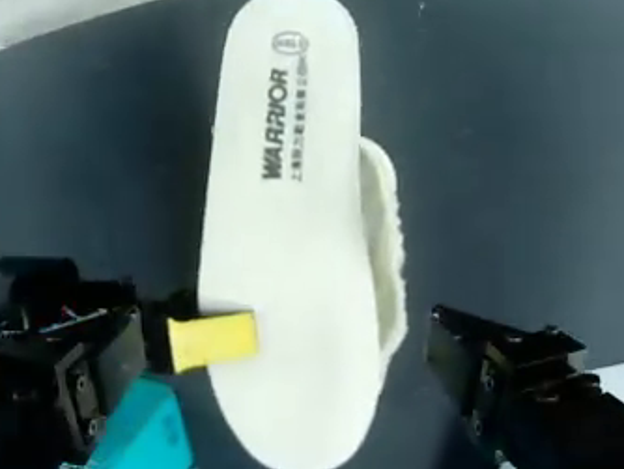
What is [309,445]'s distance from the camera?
0.609ft

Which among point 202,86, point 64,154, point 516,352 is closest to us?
point 516,352

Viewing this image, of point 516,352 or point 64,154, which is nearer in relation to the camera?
point 516,352

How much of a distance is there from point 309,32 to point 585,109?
26.6 centimetres

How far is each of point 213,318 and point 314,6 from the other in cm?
15.3

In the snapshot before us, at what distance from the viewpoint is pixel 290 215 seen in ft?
0.577

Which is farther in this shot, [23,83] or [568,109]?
[23,83]

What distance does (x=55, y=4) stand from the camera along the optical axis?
1036 mm

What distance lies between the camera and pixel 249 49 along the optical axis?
170 mm

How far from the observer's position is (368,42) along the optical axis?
291 millimetres

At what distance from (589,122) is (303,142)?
0.906ft

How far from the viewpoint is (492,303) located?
1.089 ft

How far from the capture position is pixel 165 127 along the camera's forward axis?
33.8 cm

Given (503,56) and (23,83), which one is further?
(23,83)

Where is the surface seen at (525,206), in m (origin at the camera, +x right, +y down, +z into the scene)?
(0.185, -0.018, 0.305)

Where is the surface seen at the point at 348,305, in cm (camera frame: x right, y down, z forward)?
(1.7, 3.3, 17.9)

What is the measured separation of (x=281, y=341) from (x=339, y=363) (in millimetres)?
29

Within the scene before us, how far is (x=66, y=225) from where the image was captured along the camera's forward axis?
0.387 m

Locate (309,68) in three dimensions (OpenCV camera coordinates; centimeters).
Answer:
(-0.1, -7.6, 17.1)

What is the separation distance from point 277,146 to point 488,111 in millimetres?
208

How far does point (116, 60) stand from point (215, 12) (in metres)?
0.115

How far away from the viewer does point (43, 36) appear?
0.335 metres

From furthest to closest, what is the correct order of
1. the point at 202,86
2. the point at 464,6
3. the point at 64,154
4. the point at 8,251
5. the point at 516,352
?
1. the point at 8,251
2. the point at 64,154
3. the point at 202,86
4. the point at 464,6
5. the point at 516,352
